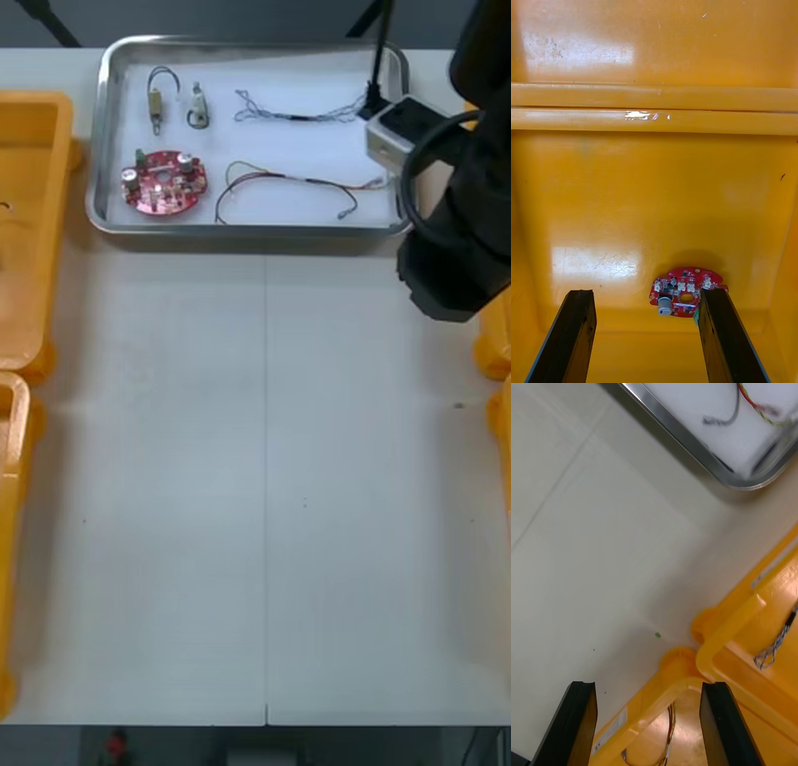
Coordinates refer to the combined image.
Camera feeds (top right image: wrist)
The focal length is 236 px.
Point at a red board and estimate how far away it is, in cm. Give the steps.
Pixel: (684, 291)
Edges: (658, 310), (710, 270)
Span in pixels = sqrt((710 - 658)^2 + (310 - 270)^2) = 66 px
True span ≈ 7.7 cm
Distance from the camera = focal length * true span / span in pixels = 236 * 7.7 / 66 = 27.5 cm
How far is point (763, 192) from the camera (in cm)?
25.0
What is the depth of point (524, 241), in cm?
26.7
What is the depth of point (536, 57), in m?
0.210
